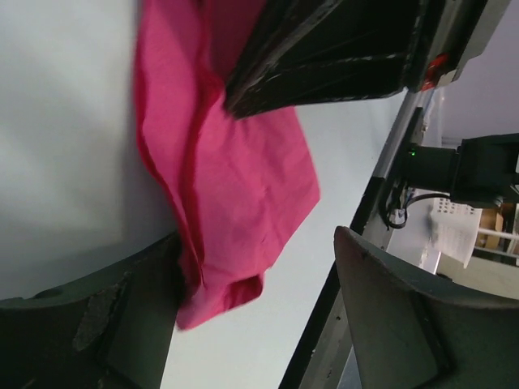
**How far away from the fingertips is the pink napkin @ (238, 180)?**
3.3 centimetres

